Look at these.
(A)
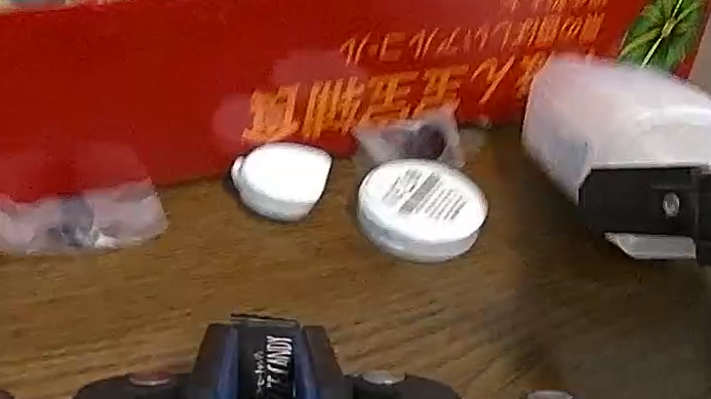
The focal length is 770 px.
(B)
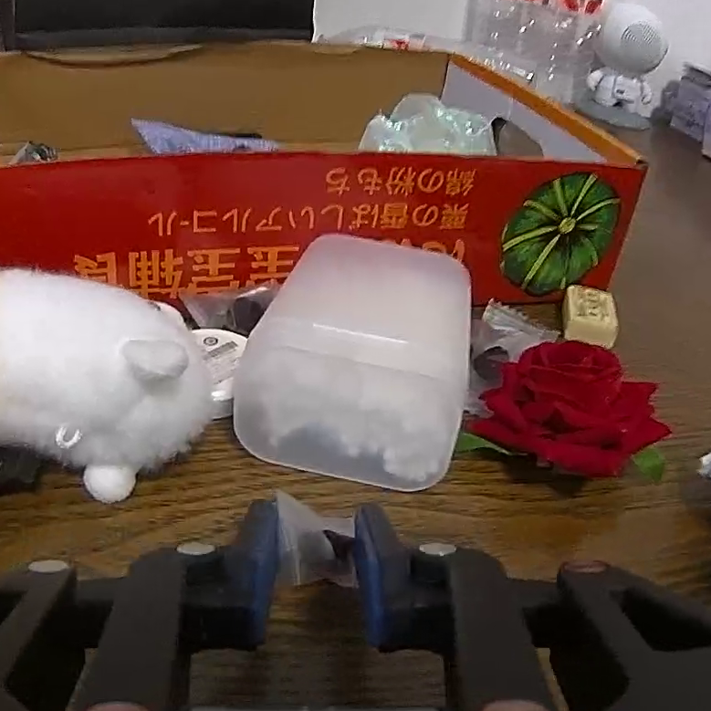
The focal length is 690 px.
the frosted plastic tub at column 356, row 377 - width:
2.5 in
